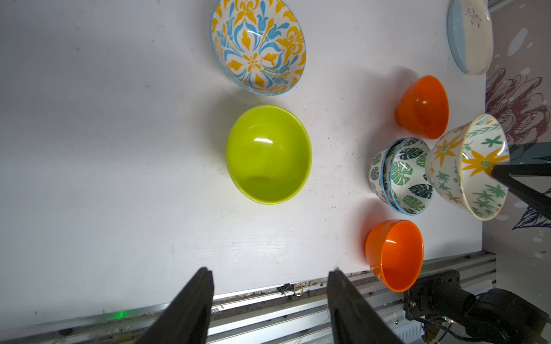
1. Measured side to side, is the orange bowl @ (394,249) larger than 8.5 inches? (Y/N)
N
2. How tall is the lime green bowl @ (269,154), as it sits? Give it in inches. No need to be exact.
2 inches
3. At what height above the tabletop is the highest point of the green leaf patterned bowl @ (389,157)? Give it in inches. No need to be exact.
2 inches
